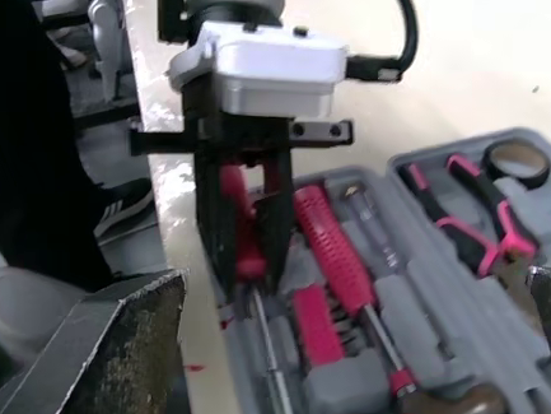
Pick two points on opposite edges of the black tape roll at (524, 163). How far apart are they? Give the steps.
Physical span: about 4.3 cm
Endpoints: (485, 153), (550, 171)
Span in pixels = sqrt((550 - 485)^2 + (171 - 153)^2) = 67 px
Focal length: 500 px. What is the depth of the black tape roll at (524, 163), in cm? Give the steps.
Depth = focal length * physical span / span in pixels = 500 * 4.3 / 67 = 32.1 cm
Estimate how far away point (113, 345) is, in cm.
6.9
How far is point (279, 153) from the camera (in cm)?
24.0
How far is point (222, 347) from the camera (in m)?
0.256
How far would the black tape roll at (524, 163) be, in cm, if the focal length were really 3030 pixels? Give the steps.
Depth = focal length * physical span / span in pixels = 3030 * 4.3 / 67 = 194.5 cm
